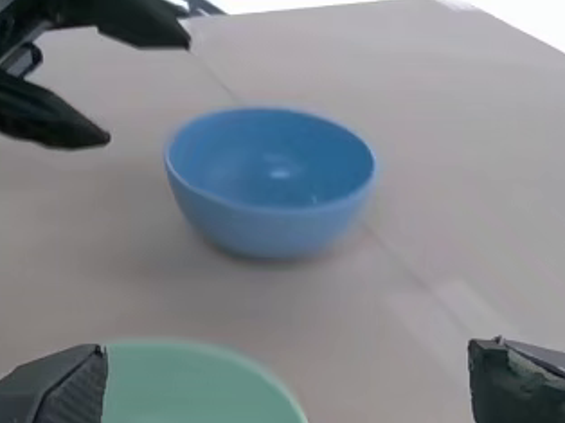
> How far does the camera sit from the point at <358, 315>? [metres]
0.410
> How far does the point at <9, 22> lie from the point of view of this shot? [metres]
0.326
> Of the point at <556, 378> and the point at <299, 306>, which lies nearer to the camera?
point at <556, 378>
> Find the real distance, not the image one, between the point at <556, 378> and the point at <389, 341>. [metres]
0.320
> Find the distance between the point at <522, 58> and the camera. [metres]
0.794
